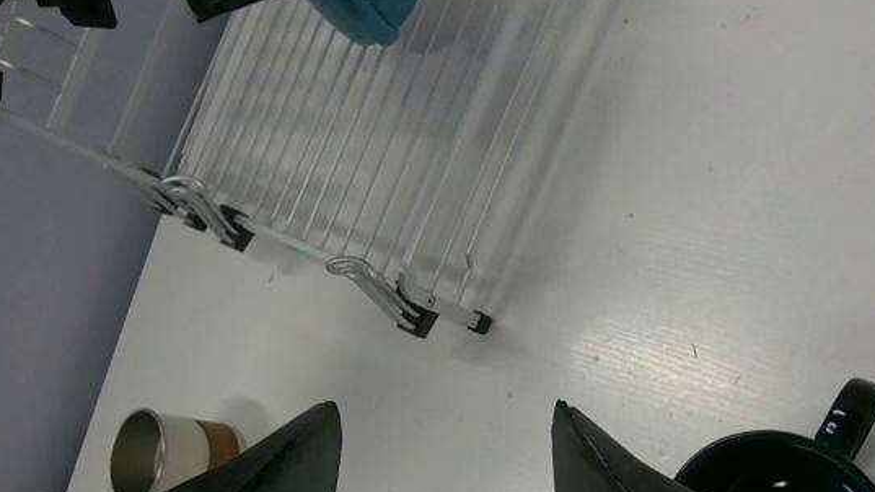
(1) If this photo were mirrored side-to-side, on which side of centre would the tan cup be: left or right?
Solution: right
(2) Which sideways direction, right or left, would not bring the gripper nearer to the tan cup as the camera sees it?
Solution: right
